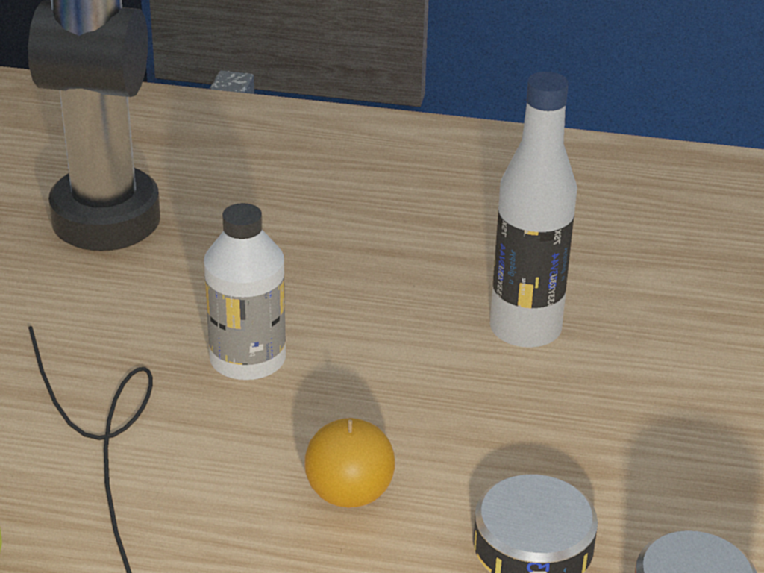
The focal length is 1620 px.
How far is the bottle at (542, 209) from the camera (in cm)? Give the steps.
Physical size: about 5.9 cm
Opposite edges: (498, 206), (574, 212)
Size in pixels = sqrt((574 - 498)^2 + (212 - 206)^2) = 76 px
Depth = focal length * physical size / size in pixels = 1620 * 5.9 / 76 = 125.8 cm
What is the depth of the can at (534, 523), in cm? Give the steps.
Physical size: about 8.4 cm
Opposite edges: (474, 523), (597, 523)
Size in pixels = 597 - 474 = 123 px
Depth = focal length * physical size / size in pixels = 1620 * 8.4 / 123 = 110.6 cm
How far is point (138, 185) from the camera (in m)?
1.445
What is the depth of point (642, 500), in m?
1.186
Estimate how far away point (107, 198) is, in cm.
141.0
